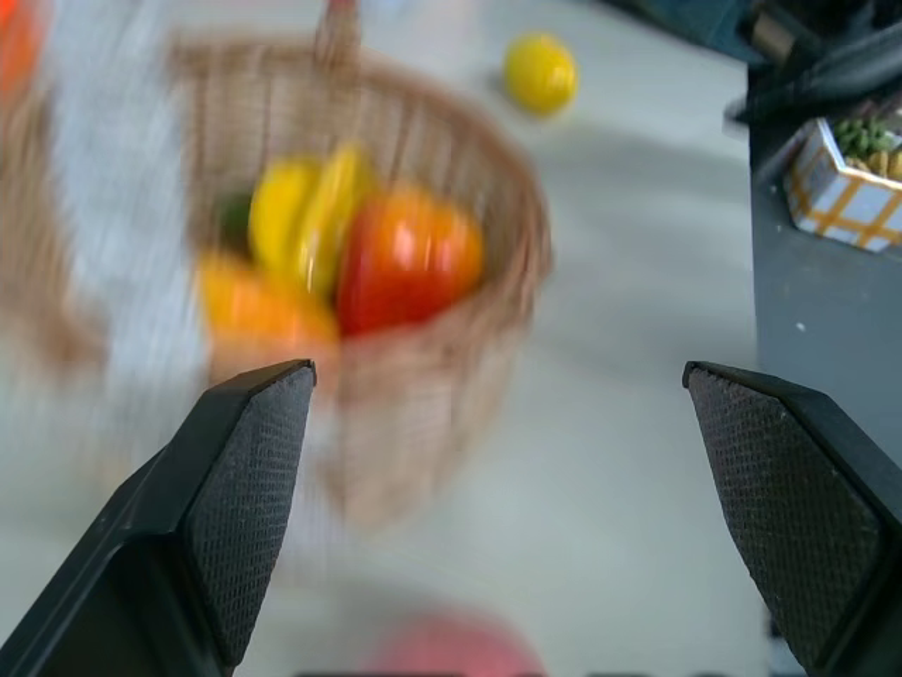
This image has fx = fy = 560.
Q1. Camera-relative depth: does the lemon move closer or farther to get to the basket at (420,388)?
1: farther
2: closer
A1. 2

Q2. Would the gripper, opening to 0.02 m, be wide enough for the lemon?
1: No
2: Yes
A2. 1

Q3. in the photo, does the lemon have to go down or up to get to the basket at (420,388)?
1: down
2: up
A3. 1

